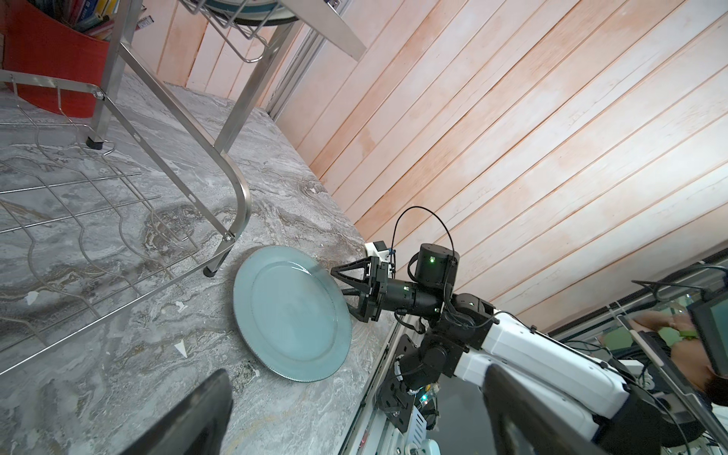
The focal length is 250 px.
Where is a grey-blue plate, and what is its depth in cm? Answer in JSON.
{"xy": [289, 305], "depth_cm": 43.1}
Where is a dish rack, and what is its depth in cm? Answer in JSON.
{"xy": [72, 192], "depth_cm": 30.6}
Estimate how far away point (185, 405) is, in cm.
7.5
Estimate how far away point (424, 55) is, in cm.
68.1
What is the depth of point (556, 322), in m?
0.69
